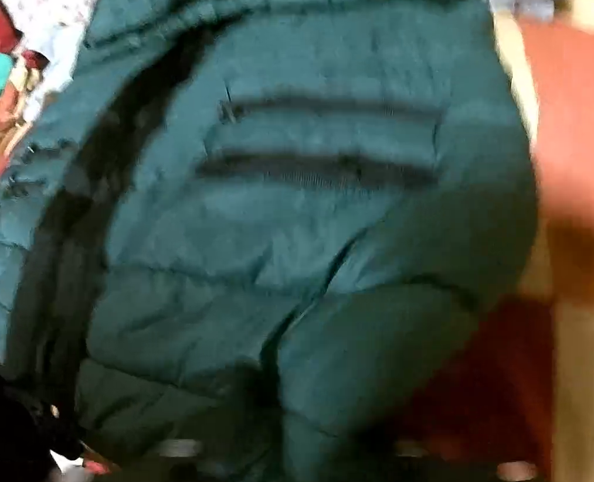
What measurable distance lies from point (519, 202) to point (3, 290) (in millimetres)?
310

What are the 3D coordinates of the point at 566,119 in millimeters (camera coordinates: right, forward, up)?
(159, 162, 78)

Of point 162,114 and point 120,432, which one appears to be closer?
point 120,432

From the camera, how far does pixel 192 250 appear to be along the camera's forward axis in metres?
0.150

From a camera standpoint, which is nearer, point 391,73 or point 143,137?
point 391,73

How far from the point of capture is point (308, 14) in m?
0.238

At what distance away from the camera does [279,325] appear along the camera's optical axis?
12.1 centimetres

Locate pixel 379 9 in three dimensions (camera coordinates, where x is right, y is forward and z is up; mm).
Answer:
(59, 218, 169)

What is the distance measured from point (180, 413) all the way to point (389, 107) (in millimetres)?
164

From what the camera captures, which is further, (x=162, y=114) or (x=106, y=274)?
(x=162, y=114)

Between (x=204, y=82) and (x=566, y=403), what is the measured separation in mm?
266

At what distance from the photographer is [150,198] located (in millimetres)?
178

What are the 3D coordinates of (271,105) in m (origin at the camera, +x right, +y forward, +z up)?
(-0.013, 0.184, 0.073)

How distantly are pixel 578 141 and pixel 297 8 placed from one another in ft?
0.718

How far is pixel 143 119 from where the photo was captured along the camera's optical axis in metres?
0.229

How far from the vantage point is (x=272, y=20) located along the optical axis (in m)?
0.246

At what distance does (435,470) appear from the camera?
0.215ft

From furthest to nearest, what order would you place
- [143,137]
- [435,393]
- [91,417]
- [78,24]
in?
1. [78,24]
2. [143,137]
3. [91,417]
4. [435,393]

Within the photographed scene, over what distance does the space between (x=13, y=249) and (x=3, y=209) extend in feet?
0.294

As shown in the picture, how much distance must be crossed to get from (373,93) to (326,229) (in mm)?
81

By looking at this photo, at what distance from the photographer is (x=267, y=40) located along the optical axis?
0.737 feet

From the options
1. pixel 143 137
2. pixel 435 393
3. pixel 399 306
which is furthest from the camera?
pixel 143 137

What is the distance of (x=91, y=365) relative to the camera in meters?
0.151
